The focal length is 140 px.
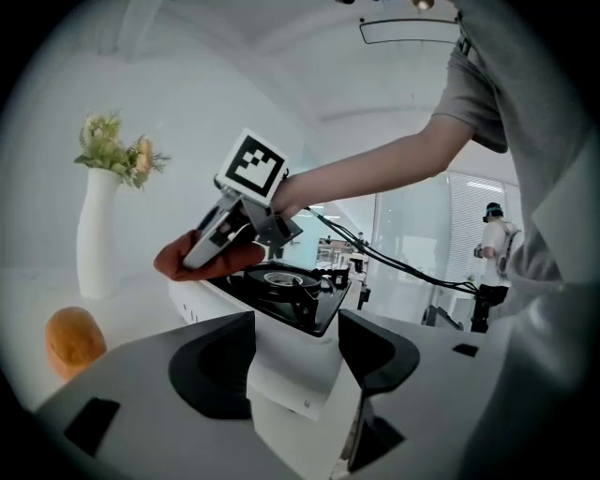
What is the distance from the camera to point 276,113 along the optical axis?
3.936 feet

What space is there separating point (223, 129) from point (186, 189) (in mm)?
544

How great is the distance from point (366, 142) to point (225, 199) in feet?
8.240

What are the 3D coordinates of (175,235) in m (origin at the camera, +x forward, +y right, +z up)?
(0.712, -0.762, 0.047)

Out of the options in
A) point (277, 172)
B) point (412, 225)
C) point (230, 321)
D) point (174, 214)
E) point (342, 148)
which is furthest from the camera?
point (342, 148)

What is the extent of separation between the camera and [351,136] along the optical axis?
1.913 meters

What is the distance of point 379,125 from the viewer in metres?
1.665

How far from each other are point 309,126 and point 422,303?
3.008 meters

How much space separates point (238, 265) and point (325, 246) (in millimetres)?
2401

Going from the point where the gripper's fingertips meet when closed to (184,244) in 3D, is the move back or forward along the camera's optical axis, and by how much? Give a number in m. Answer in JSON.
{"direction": "forward", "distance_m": 0.041}

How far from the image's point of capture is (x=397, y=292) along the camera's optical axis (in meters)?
1.668

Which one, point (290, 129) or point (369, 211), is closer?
point (290, 129)

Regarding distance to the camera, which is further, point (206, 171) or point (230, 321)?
point (206, 171)

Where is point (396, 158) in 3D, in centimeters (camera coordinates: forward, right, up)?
(16.9, 14.4, 12.6)

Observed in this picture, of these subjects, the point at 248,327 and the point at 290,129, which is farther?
the point at 290,129

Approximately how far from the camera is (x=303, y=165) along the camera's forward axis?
1.729m

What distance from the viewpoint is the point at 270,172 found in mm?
149

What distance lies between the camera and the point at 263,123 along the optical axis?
1.102m

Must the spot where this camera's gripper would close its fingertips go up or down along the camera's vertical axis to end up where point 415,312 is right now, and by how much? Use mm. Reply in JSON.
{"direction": "down", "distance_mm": 905}

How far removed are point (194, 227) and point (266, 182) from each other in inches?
36.62

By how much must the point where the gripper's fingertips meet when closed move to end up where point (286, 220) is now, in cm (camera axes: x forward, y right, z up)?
(11.0, -2.8, 8.9)

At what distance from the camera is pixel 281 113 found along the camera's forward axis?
1.266 meters

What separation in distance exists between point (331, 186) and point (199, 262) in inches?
8.19

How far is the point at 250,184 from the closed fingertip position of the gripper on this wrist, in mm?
136

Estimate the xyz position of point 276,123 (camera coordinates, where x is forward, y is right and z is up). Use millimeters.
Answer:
(1221, -245, 1269)

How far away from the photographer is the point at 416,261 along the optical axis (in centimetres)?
163.2

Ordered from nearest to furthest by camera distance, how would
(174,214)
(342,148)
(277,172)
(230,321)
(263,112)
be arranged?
1. (230,321)
2. (277,172)
3. (174,214)
4. (263,112)
5. (342,148)
